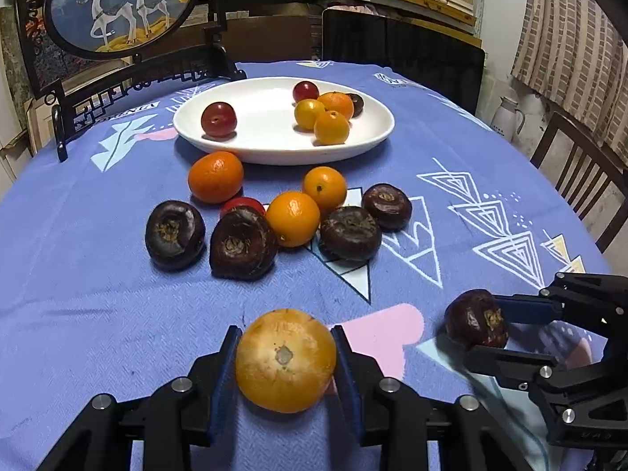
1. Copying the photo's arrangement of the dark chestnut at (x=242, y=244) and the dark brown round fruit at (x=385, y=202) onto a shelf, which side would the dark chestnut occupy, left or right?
left
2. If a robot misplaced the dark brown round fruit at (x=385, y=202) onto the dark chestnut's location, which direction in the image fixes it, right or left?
right
